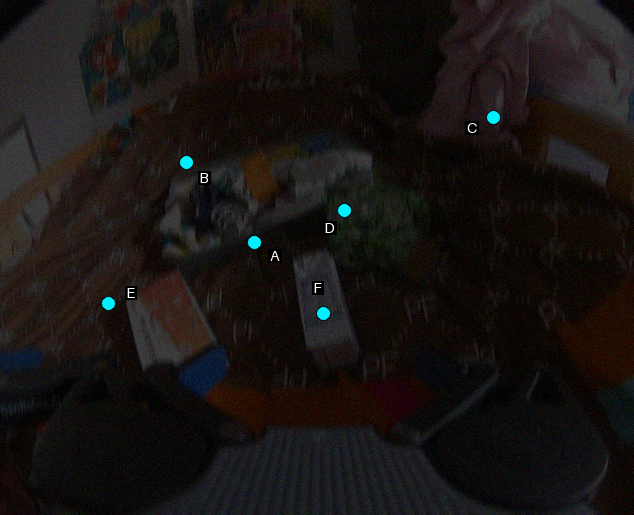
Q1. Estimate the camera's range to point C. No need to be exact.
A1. 35 cm

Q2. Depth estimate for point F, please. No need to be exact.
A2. 26 cm

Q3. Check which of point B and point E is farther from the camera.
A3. Point B

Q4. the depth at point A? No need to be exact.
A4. 40 cm

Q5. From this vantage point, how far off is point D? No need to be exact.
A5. 35 cm

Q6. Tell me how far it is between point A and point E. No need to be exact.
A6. 23 cm

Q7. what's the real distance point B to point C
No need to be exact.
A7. 60 cm

